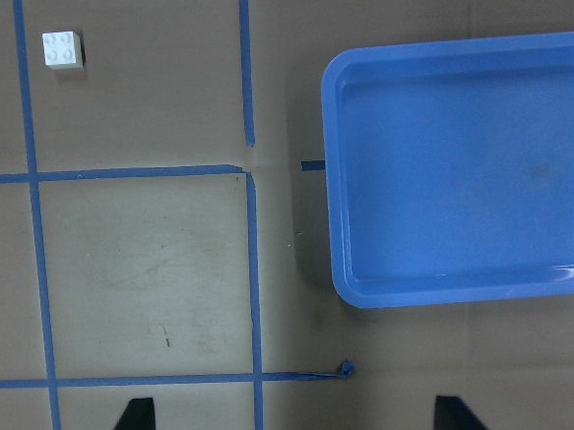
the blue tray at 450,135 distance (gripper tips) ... 41.8 cm
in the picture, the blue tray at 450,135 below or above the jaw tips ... above
